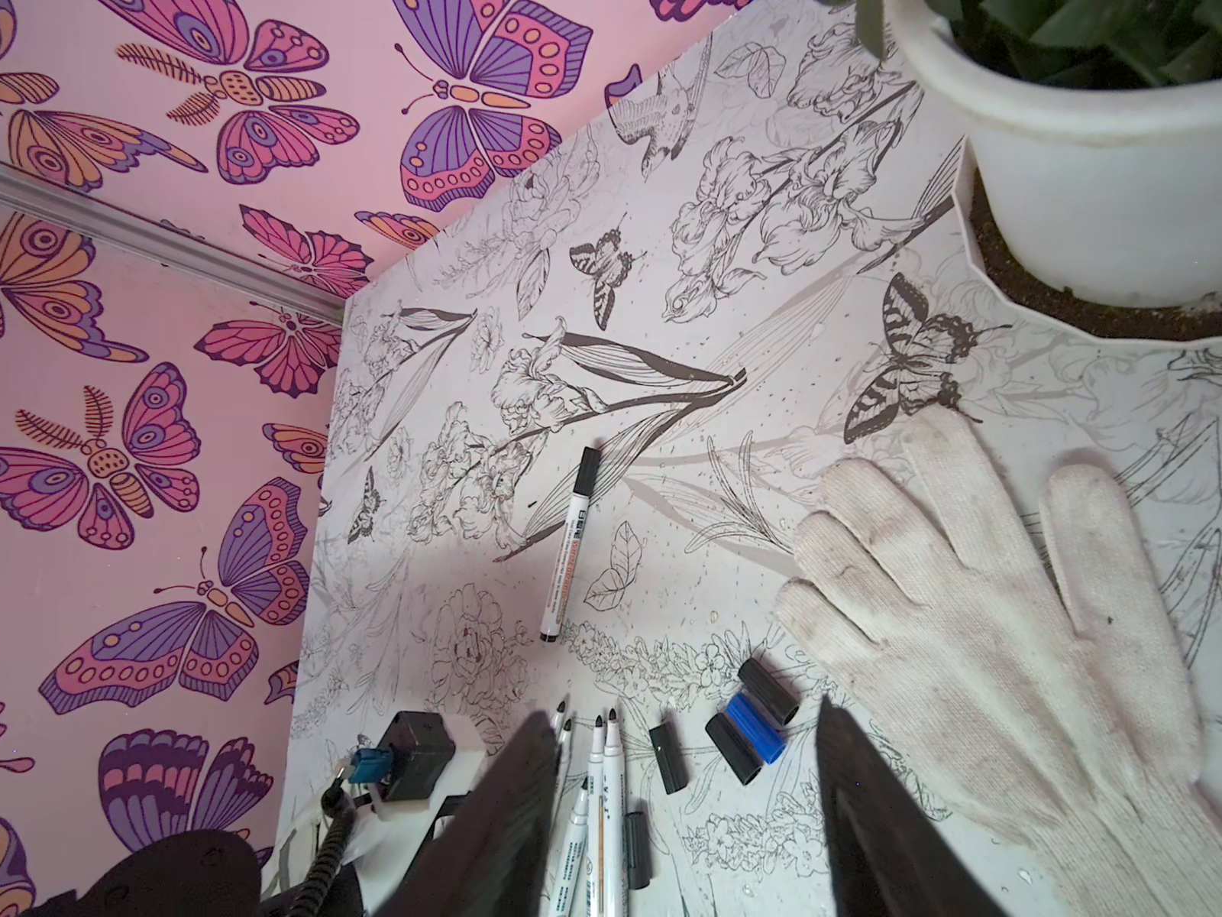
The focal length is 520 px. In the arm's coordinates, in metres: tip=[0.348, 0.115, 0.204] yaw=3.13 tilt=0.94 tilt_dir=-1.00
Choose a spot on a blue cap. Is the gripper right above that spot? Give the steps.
Blue cap: pixel (754, 727)
Going straight down, the gripper lands at: (927, 663)
Offset right in the image ≈ -0.089 m
Offset up in the image ≈ -0.036 m
Image right, in the arm's axes = (cos(yaw), sin(yaw)) = (cos(3.13), sin(3.13)) = (-1.000, 0.012)
Image up, in the arm's axes = (-sin(yaw), cos(yaw)) = (-0.012, -1.000)
Move = offset right * image right + offset up * image up = -0.089 * (-1.000, 0.012) + (-0.036) * (-0.012, -1.000) = (0.089, 0.035) m
Goal = tip + move = (0.348, 0.115) + (0.089, 0.035) = (0.437, 0.150) m
Length of the move = sqrt(0.089^2 + 0.035^2) = 0.096 m
Lined up (within 0.02 m)? 0.096 >= 0.02, so no
